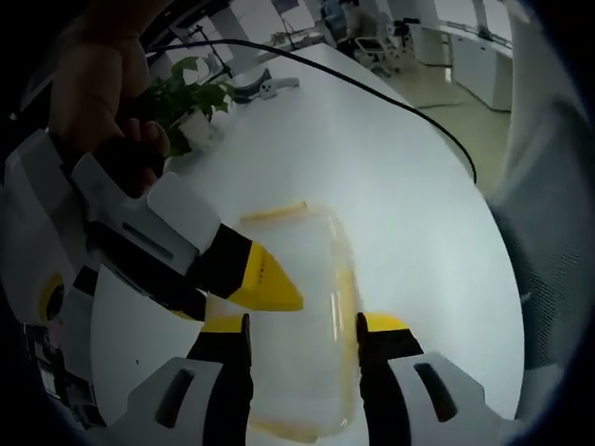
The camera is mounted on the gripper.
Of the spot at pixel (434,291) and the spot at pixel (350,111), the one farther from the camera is the spot at pixel (350,111).
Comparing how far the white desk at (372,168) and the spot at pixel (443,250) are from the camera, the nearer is the spot at pixel (443,250).
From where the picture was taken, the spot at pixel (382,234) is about 0.198 metres away.
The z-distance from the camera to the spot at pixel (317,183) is 0.268 metres.
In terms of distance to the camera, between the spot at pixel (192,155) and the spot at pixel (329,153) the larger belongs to the spot at pixel (192,155).
